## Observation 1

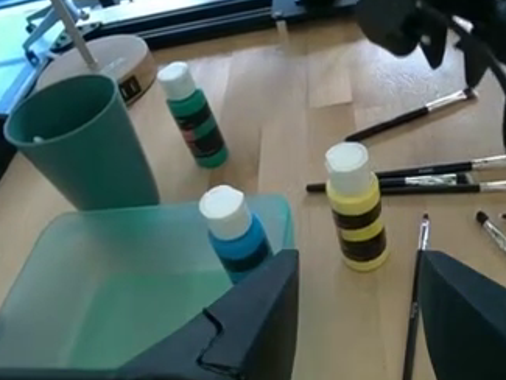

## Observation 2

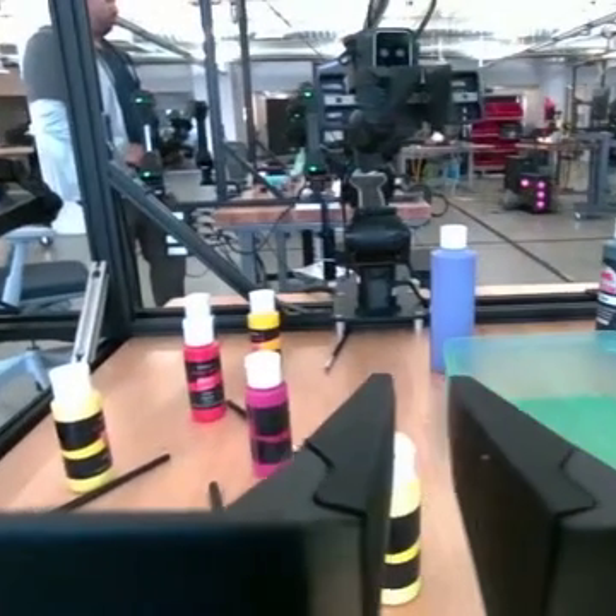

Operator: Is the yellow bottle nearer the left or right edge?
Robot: left
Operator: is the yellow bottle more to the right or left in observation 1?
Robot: right
